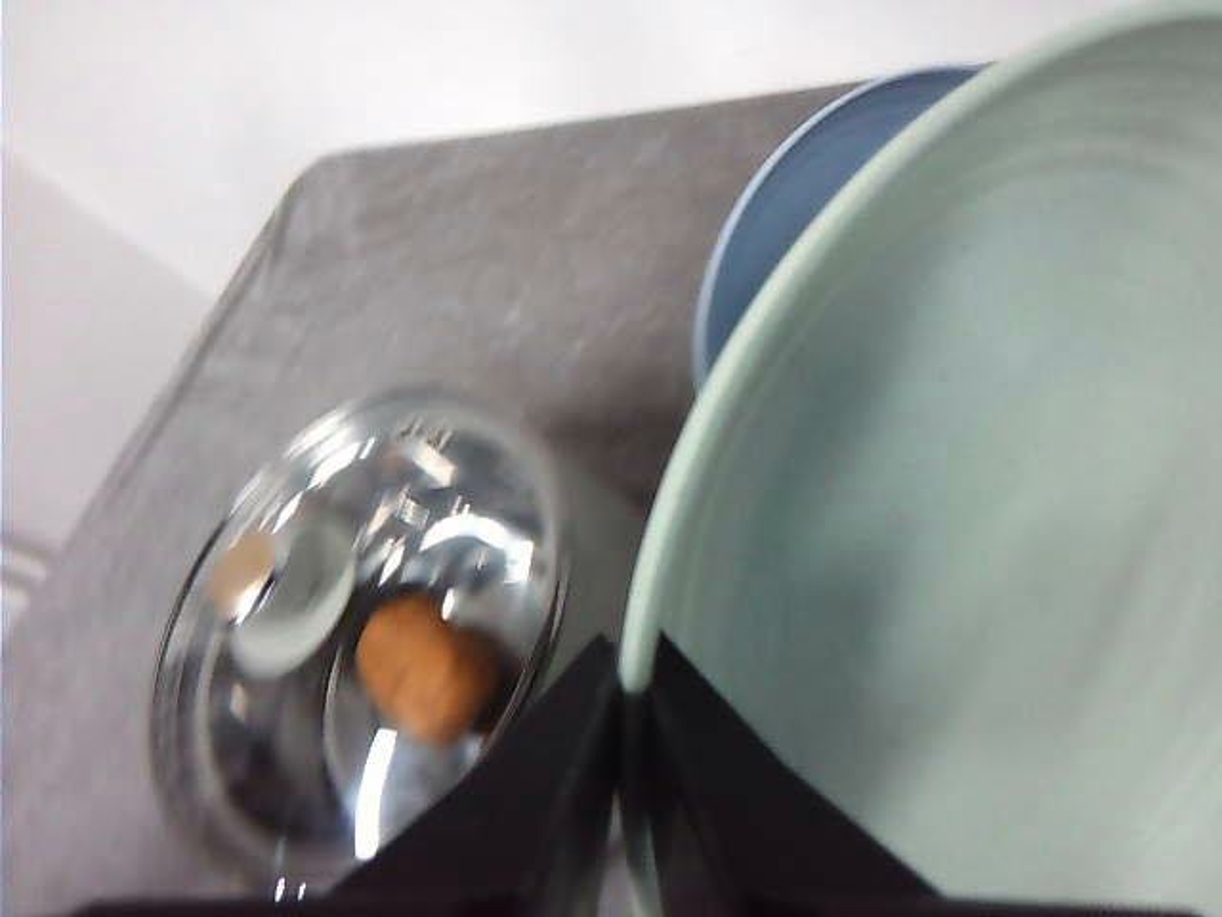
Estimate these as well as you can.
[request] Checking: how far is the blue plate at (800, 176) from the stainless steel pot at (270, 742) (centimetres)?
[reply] 36.9
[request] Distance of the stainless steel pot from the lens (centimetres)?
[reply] 44.0
